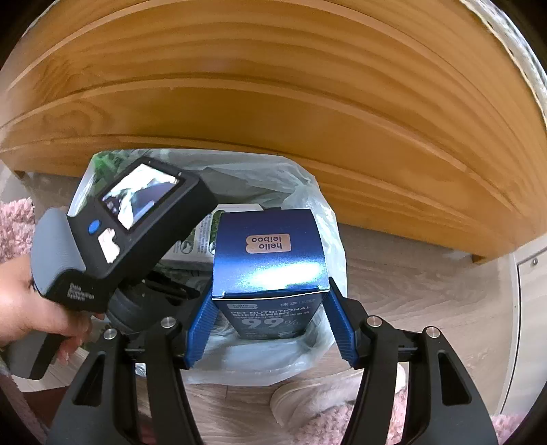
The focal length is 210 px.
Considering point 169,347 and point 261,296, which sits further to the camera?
point 261,296

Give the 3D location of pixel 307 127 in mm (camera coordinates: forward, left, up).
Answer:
(172, -32, 89)

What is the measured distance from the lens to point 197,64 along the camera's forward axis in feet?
0.399

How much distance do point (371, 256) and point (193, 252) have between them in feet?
1.062

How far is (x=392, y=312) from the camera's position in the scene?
1.149 feet

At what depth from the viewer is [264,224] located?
12.1 cm

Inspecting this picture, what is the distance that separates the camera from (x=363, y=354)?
63mm

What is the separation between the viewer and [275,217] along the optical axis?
0.124 m

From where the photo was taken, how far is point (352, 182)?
0.771 ft

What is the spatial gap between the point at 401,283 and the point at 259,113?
41.3 cm

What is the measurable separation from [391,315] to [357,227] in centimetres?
19.3

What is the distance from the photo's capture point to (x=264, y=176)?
0.750 feet

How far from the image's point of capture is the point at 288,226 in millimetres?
120

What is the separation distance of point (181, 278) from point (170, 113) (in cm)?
20.7

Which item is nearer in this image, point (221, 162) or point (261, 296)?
point (261, 296)

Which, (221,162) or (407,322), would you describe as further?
(407,322)

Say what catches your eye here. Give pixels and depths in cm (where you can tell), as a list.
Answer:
- blue box [268,260]: 11.0 cm
- trash bag [318,212]

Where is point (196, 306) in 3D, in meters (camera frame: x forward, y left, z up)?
(0.090, 0.035, -0.037)
